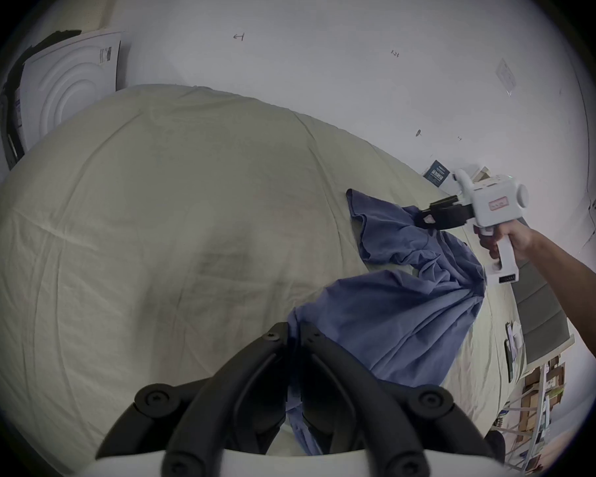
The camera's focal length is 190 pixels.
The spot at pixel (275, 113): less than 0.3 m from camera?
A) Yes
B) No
B
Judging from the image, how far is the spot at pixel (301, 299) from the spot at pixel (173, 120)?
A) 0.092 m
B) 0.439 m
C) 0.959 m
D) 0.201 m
B
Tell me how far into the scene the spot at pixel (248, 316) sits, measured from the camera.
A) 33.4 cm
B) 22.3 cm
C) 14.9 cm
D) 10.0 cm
C
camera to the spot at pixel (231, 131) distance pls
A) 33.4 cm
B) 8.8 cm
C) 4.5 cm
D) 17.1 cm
A
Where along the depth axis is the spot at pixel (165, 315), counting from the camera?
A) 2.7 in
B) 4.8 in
B
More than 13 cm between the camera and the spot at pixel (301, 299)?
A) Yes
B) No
A
